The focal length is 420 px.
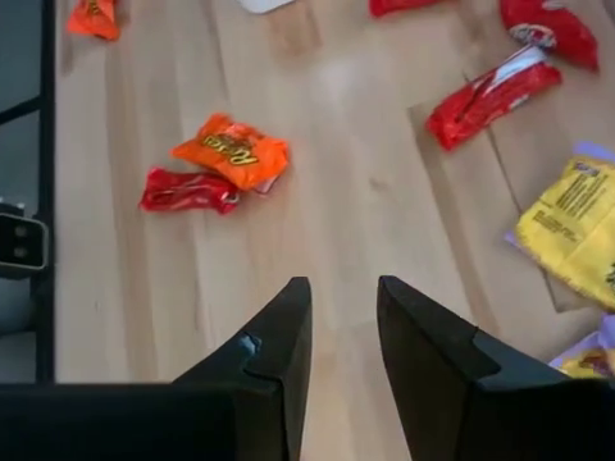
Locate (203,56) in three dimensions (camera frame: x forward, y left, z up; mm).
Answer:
(365, 91, 152)

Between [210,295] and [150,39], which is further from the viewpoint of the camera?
[150,39]

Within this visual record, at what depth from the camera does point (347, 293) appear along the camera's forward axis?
271 millimetres

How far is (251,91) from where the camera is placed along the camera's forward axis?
33.8 cm

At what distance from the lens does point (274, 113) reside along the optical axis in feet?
1.065

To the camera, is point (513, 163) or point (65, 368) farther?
point (65, 368)

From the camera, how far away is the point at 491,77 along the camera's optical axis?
254mm

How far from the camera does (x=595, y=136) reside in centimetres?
24.3

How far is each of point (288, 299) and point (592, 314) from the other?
210 mm

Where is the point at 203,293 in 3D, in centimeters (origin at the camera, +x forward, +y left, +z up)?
(30.7, 7.6, -4.6)

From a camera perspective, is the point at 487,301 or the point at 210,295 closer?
the point at 487,301

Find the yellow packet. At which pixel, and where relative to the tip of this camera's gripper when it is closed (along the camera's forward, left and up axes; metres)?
[605, 231], offset (0.107, -0.145, 0.017)

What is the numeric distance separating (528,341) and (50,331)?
1.166 ft

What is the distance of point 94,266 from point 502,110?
32.9 cm

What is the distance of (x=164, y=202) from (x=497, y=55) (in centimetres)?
25.9

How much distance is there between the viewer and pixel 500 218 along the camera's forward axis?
25.1 centimetres

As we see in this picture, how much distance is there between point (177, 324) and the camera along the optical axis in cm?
30.8

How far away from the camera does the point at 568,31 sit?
0.240m
